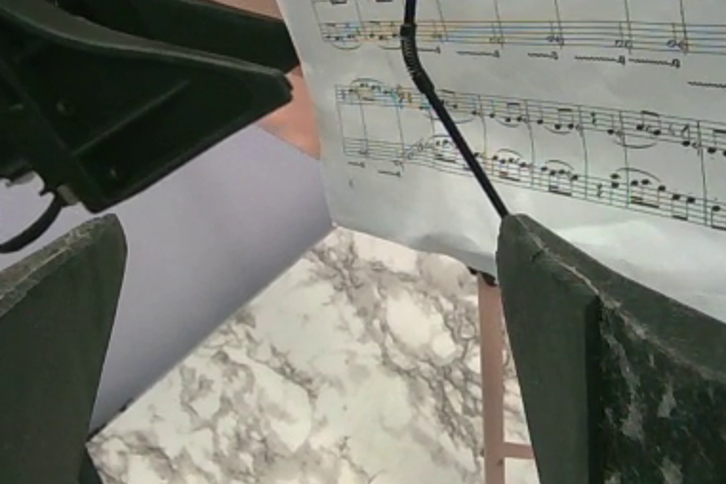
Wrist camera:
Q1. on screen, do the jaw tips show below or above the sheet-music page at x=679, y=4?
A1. Below.

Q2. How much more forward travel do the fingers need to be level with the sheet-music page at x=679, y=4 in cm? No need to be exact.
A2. 6 centimeters.

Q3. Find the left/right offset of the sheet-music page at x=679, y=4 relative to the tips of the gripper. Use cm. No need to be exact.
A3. 9 centimeters to the right.

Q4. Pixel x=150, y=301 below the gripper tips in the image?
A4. Yes.

